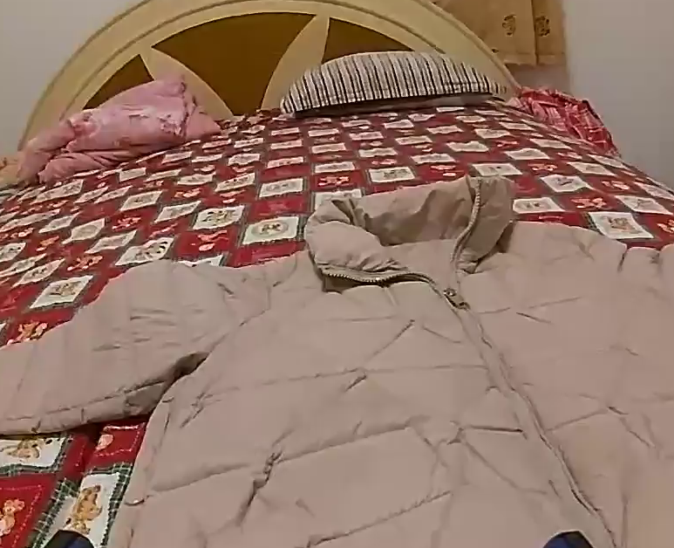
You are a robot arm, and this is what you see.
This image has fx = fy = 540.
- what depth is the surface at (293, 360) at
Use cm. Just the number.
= 34.6
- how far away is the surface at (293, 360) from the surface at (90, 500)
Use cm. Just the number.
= 16.5
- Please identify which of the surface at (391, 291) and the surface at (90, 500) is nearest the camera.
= surface at (90, 500)
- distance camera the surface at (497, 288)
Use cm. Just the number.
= 42.6
